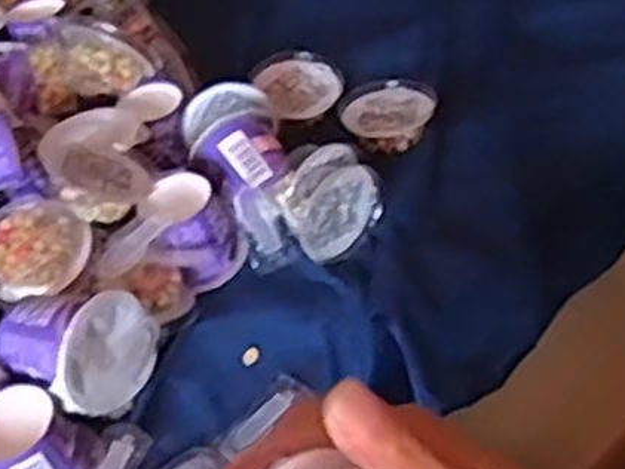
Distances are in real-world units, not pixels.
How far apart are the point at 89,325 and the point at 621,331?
68.0cm

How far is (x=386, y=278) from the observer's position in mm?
642

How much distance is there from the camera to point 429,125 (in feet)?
2.377

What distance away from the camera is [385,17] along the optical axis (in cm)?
82.7

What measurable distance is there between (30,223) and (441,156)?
0.932 feet

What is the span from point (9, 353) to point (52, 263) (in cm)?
6.5

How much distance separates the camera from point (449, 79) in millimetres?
753

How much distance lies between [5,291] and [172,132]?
166mm

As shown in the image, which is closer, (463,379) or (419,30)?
(463,379)

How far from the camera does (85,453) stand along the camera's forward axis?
1.948 feet

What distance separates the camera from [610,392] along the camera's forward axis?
42.16 inches

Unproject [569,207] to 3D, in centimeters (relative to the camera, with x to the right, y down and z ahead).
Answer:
(19.9, -2.1, 74.2)

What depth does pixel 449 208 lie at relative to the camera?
2.265 ft

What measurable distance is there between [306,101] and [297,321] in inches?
8.40

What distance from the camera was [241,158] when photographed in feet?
2.248

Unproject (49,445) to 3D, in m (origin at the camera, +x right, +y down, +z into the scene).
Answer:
(-0.141, 0.114, 0.562)

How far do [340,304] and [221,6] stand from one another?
35.1 cm

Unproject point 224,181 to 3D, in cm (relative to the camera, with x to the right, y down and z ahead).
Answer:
(-5.9, -3.7, 69.1)

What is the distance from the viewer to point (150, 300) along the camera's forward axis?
2.081ft
